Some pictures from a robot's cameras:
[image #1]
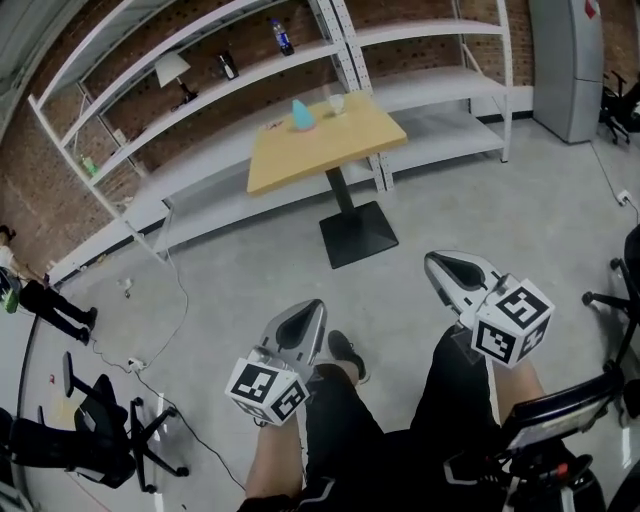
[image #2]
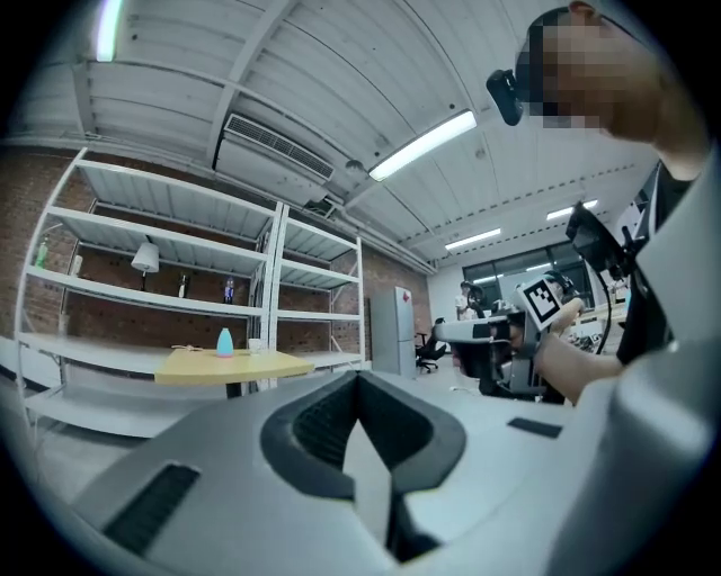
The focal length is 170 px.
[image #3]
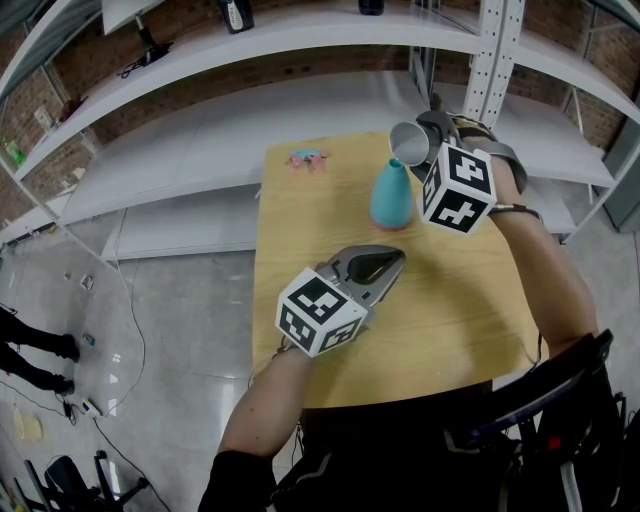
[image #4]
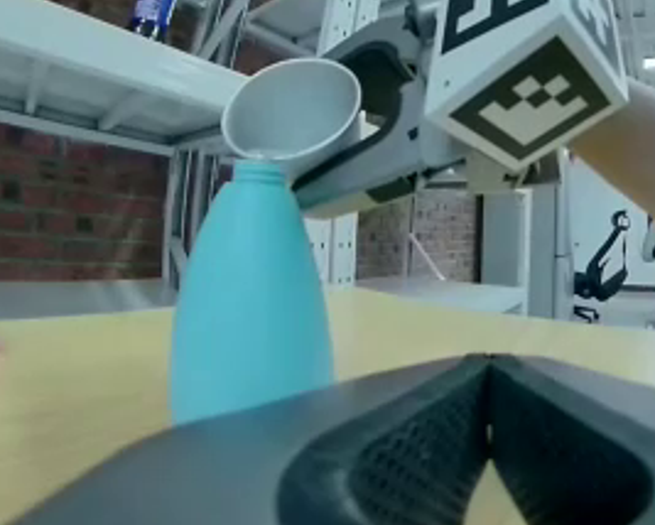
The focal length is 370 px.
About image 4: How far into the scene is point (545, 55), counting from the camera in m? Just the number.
0.10
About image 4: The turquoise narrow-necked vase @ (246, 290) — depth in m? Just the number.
0.17
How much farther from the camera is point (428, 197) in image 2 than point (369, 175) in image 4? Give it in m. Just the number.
2.33
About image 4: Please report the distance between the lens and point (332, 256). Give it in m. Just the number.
0.64
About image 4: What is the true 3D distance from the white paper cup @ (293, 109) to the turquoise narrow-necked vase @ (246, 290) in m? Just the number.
0.12
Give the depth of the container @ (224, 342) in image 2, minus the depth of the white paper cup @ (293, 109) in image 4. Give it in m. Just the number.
0.44
